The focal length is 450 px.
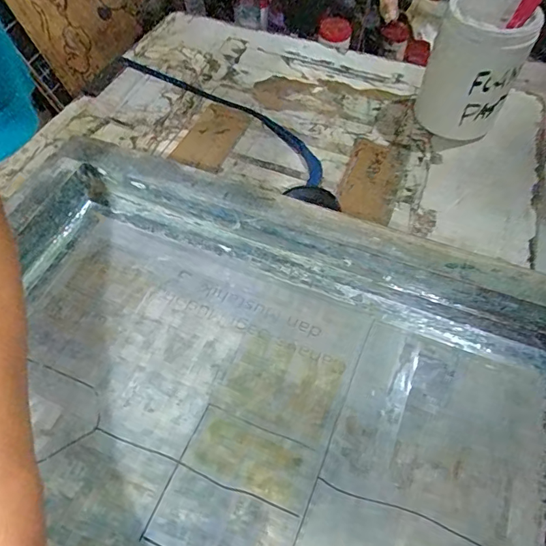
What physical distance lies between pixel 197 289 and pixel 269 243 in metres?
0.08

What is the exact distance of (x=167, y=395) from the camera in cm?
37.2

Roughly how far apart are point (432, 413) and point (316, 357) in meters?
0.10

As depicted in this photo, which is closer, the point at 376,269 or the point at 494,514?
the point at 494,514

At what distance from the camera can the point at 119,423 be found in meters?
0.36

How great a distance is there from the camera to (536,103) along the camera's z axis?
606 mm

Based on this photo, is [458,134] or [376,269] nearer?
[376,269]

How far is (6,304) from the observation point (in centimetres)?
24.9

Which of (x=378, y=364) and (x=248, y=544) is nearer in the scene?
(x=248, y=544)

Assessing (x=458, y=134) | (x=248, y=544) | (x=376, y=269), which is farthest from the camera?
(x=458, y=134)

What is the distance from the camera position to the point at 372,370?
1.250ft

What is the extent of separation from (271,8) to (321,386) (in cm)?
155.8

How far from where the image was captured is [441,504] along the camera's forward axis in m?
0.33

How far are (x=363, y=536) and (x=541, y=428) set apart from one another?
0.547ft

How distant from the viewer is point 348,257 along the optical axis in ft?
1.35

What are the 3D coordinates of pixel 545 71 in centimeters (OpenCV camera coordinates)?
(127.8, -94.7, 208.9)

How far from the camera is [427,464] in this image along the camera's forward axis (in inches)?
13.61

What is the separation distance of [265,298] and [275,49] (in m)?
0.45

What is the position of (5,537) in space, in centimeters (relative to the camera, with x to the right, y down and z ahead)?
(-13.2, 13.1, 22.2)

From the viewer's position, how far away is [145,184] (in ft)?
1.44

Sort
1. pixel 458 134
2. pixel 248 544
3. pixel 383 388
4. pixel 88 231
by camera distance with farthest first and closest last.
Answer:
1. pixel 458 134
2. pixel 88 231
3. pixel 383 388
4. pixel 248 544

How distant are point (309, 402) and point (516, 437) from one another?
6.50 inches

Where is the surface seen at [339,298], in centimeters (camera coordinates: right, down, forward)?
(6.2, 2.4, 41.7)
